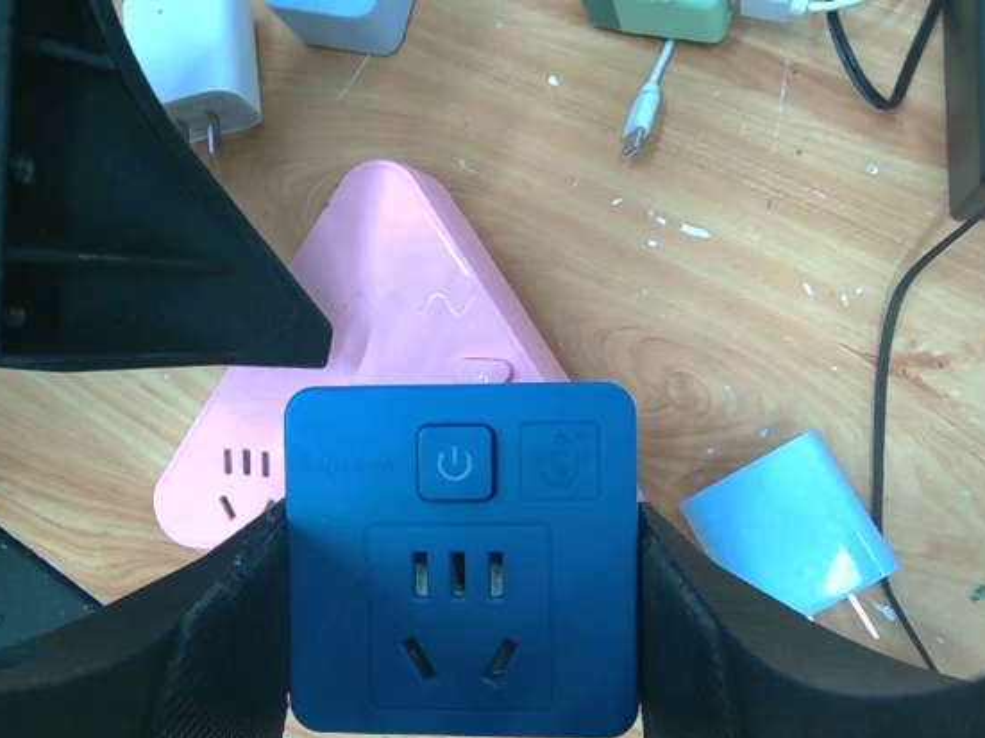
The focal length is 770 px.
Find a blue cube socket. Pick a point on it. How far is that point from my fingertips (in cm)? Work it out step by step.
Where the fingertips would meet: at (470, 525), depth ≈ 14.9 cm
Blue cube socket: at (462, 510), depth ≈ 12.5 cm
Forward = object depth − fingertip depth = 12.5 − 14.9 = -2.4 cm
Right of the fingertips ≈ 0.0 cm
Down from the fingertips ≈ -0.6 cm
Total distance = √(forward² + right² + down²) = √((-2.4)² + 0.0² + (-0.6)²) = 2.5 cm
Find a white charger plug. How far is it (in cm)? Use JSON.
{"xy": [188, 34], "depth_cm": 25.7}
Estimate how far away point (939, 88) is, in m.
0.226
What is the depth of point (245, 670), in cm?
10.9
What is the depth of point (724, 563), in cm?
20.3
